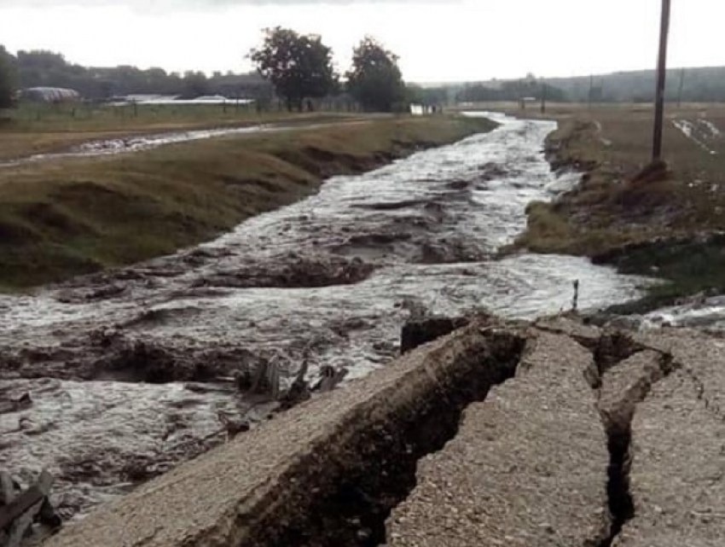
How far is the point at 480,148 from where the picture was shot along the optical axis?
57.7 meters

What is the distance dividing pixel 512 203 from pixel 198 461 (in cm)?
2388

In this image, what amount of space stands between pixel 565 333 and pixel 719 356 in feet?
4.78

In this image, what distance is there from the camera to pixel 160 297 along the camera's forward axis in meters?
17.0

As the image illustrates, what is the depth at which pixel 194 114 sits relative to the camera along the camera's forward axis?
77.7 meters

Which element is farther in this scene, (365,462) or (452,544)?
(365,462)

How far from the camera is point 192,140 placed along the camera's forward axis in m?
40.6

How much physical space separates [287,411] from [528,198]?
79.0 ft

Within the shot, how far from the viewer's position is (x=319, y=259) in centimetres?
2028

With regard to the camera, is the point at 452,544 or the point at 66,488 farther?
the point at 66,488

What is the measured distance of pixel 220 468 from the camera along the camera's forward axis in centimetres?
692

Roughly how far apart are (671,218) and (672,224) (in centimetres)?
88

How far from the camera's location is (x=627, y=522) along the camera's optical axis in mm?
5598

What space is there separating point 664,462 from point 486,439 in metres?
1.18

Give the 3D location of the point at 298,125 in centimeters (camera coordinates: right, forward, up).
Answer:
(-365, 5691, 848)

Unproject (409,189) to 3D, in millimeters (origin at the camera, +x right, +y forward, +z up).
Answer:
(1635, 34219, 2887)

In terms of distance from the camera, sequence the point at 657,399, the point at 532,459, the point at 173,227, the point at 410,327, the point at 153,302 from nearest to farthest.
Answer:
the point at 532,459, the point at 657,399, the point at 410,327, the point at 153,302, the point at 173,227

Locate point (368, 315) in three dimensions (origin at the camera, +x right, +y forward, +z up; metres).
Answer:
(0.10, 15.19, -0.64)

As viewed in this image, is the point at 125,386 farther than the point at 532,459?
Yes

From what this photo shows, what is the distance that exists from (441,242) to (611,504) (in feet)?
56.1

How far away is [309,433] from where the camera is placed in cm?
699

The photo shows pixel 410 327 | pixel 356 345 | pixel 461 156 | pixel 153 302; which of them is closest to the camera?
pixel 410 327

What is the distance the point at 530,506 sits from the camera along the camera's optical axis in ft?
19.0
